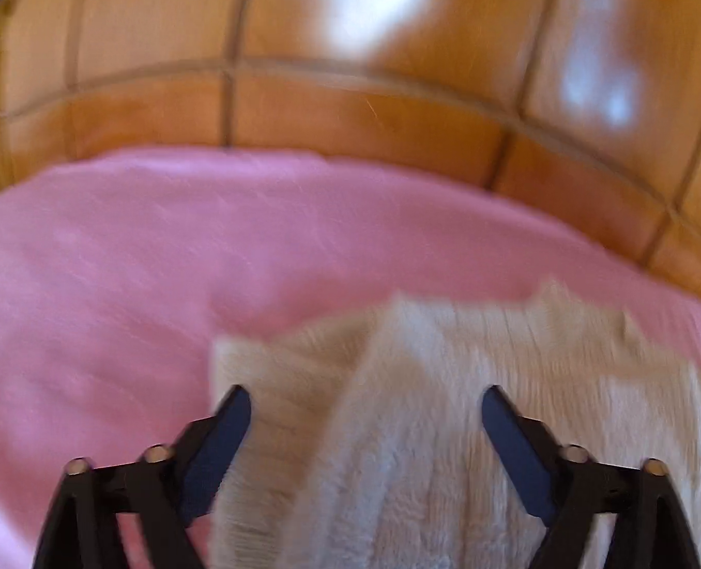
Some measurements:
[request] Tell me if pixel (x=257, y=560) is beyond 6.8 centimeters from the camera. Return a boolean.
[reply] true
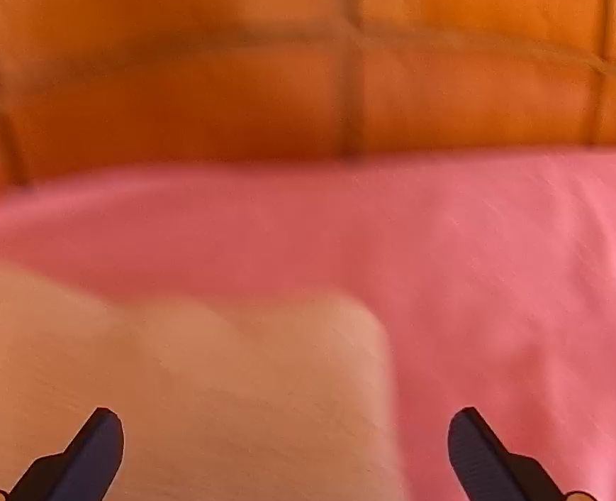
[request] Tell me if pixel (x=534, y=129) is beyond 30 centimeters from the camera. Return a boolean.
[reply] true
